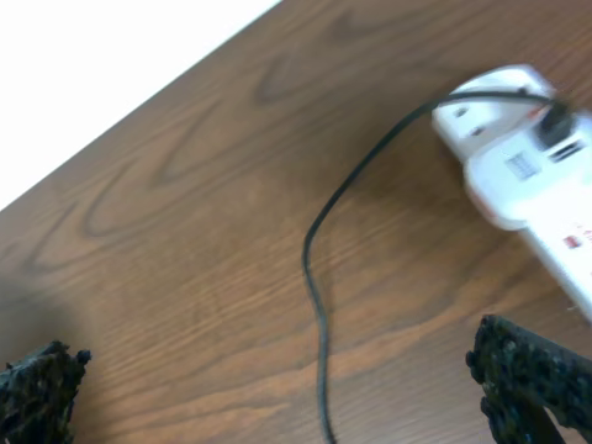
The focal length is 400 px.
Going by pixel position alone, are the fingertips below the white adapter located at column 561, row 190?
Yes
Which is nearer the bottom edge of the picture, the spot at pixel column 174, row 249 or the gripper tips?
The gripper tips
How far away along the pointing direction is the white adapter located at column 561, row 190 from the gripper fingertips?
Approx. 5.2 inches
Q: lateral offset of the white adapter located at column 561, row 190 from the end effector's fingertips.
Right by 6.5 inches
